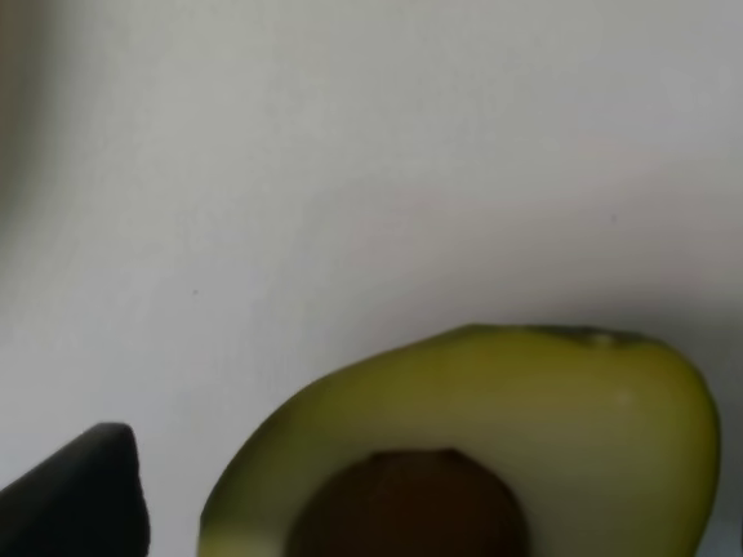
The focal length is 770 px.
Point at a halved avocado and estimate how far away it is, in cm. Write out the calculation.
Position in the image: (480, 440)
Opposite edges: (248, 441), (717, 441)
Apparent size = 717 - 248 = 469 px
Physical size ≈ 6.8 cm
Depth = focal length × physical size / apparent size = 770 × 6.8 / 469 = 11.2 cm
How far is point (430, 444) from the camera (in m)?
0.112
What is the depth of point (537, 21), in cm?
12.6
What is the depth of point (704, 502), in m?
0.109
